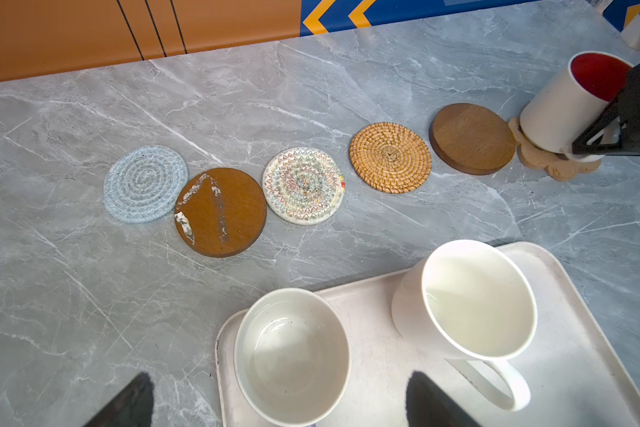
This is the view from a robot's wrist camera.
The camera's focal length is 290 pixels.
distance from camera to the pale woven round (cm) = 36
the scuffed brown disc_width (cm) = 11
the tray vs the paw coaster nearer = tray
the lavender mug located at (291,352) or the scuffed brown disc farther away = scuffed brown disc
